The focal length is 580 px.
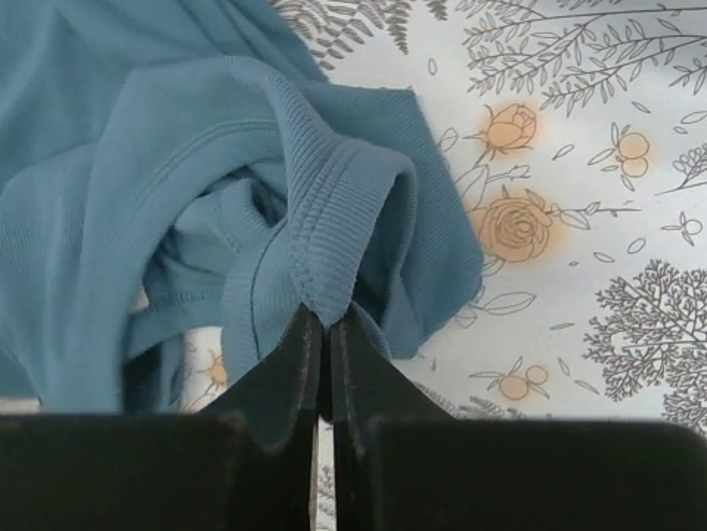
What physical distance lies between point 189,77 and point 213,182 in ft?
0.134

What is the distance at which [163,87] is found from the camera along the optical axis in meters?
0.219

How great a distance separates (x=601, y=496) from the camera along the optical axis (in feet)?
0.106

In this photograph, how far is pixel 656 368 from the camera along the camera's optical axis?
229 millimetres

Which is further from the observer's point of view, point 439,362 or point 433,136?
point 439,362

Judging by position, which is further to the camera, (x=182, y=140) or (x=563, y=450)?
(x=182, y=140)

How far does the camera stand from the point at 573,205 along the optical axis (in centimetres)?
22.5

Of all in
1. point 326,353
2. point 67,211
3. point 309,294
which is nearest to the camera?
point 326,353

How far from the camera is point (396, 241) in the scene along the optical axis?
0.621ft

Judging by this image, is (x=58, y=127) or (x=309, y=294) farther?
(x=58, y=127)

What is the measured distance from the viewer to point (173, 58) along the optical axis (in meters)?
0.225

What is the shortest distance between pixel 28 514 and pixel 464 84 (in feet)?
0.728

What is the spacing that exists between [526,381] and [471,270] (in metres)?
0.054

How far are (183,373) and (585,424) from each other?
0.280 meters

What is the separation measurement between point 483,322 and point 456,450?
0.712ft

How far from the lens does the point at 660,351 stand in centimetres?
22.8

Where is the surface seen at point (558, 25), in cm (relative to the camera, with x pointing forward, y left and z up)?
(21.3, -7.6, 8.9)

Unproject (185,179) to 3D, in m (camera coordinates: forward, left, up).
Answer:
(0.222, 0.066, 0.034)

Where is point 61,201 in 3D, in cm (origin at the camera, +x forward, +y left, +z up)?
(24.1, 12.4, 2.7)

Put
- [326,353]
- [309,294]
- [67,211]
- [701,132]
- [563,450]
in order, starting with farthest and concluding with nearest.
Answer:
1. [67,211]
2. [701,132]
3. [309,294]
4. [326,353]
5. [563,450]

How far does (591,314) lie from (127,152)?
7.67 inches

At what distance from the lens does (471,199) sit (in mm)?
235

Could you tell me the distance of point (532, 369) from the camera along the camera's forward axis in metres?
0.243
